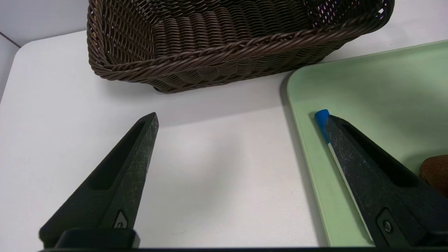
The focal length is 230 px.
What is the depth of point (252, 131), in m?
0.278
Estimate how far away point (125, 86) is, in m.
0.331
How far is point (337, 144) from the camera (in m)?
0.109
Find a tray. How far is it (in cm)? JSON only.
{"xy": [368, 88], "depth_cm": 27.8}
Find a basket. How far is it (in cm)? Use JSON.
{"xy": [210, 53], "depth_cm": 20.9}
